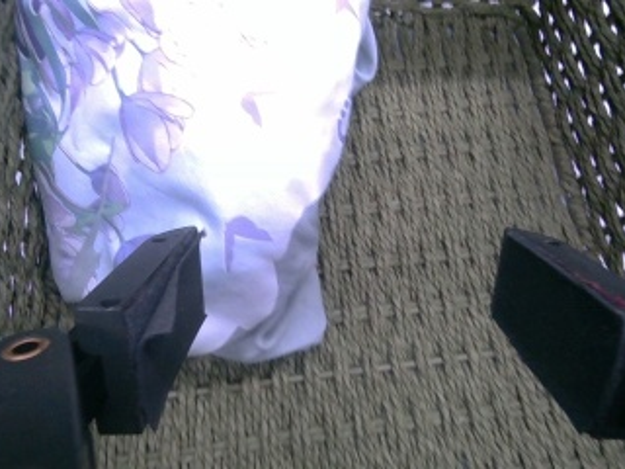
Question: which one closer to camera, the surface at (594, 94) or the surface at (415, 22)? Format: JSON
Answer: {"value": "surface at (594, 94)"}

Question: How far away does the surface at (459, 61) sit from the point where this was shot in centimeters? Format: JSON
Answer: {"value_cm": 23.6}

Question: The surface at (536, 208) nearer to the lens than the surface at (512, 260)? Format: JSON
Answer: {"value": false}

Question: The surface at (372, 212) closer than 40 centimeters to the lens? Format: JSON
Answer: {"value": true}

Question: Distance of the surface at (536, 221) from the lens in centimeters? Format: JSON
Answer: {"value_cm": 21.2}

